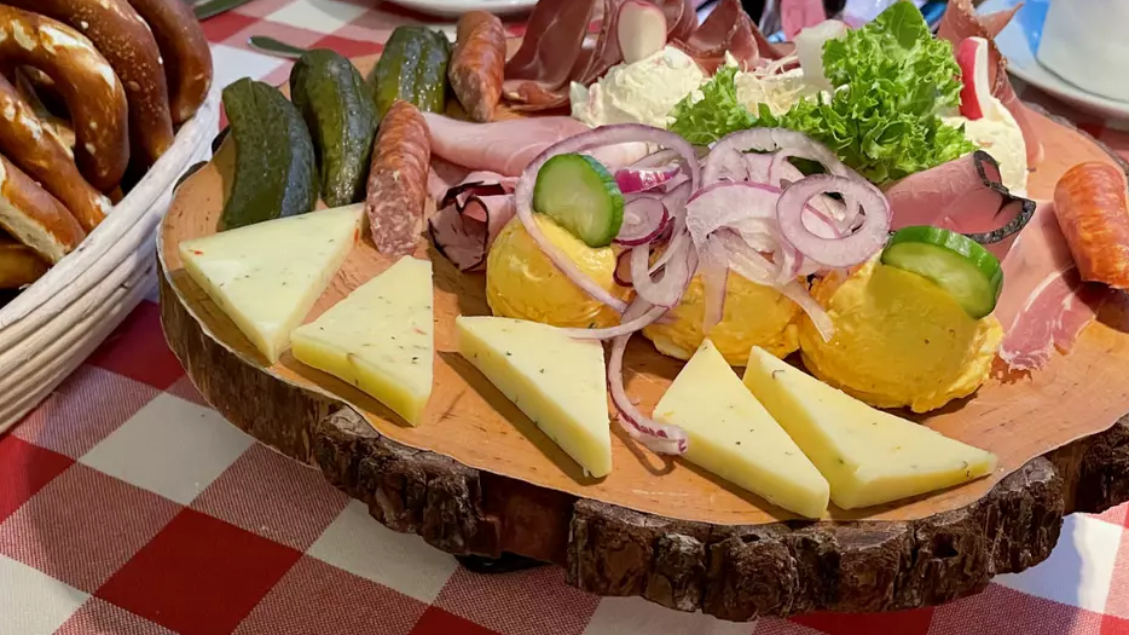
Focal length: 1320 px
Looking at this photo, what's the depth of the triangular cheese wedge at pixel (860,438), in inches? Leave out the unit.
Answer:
18.0
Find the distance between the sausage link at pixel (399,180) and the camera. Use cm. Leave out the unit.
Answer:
58.5
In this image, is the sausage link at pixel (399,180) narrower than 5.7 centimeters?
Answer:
yes
